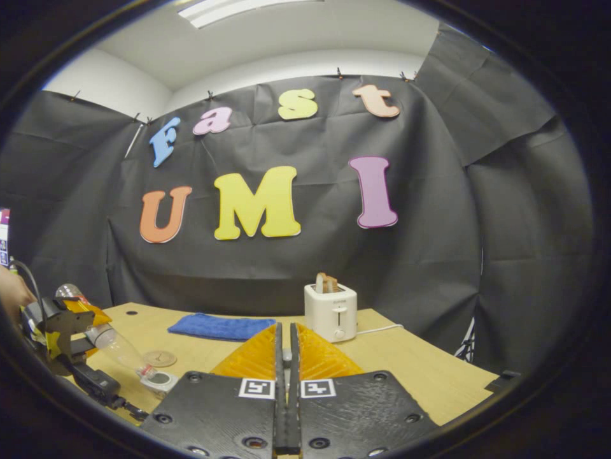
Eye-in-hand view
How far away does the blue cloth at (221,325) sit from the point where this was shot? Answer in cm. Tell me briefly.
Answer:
The range from the camera to the blue cloth at (221,325) is 58.2 cm.
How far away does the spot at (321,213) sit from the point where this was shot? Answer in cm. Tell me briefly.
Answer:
The range from the camera to the spot at (321,213) is 76.6 cm.
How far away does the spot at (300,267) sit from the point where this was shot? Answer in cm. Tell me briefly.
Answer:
The range from the camera to the spot at (300,267) is 74.4 cm.
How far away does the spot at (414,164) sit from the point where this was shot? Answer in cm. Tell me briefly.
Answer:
The range from the camera to the spot at (414,164) is 71.0 cm.
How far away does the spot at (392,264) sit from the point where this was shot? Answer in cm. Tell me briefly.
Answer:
The range from the camera to the spot at (392,264) is 71.4 cm.
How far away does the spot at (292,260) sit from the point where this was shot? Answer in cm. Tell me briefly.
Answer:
The range from the camera to the spot at (292,260) is 74.9 cm.
